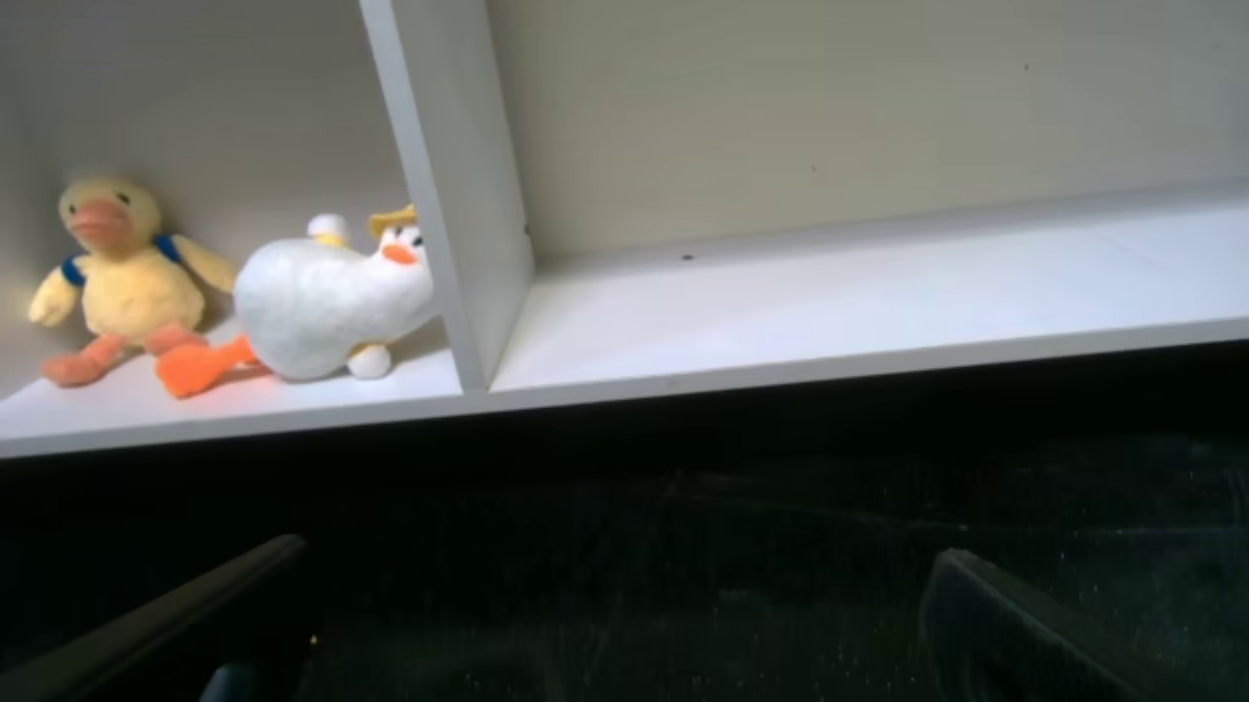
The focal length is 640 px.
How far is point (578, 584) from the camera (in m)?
0.318
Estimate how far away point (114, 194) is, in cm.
39.2
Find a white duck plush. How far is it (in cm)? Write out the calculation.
Location: (332, 301)
Edge pixels: (286, 240), (300, 378)
Size in the image = √((300 - 286)² + (378 - 240)²) = 139 px
True size ≈ 7.5 cm
Distance from the camera = focal length · true size / size in the image = 640 · 7.5 / 139 = 34.5 cm
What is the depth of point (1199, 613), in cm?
25.8
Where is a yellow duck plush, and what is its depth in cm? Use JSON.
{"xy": [131, 281], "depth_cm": 39.6}
